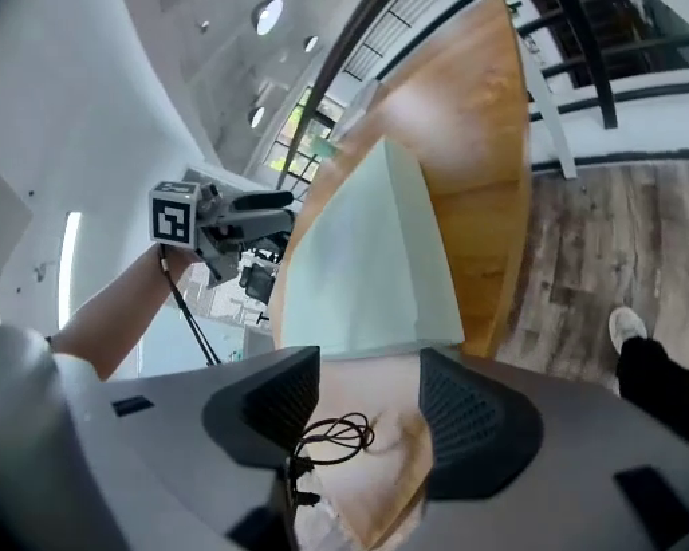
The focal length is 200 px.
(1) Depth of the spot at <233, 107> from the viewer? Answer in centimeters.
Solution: 388.5cm
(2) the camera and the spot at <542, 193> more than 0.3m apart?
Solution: yes
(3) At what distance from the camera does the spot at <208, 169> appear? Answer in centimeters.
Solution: 234.3cm
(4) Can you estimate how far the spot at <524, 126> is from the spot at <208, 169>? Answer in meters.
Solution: 3.320m
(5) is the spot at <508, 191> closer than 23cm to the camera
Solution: yes
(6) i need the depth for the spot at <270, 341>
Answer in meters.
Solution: 3.016m
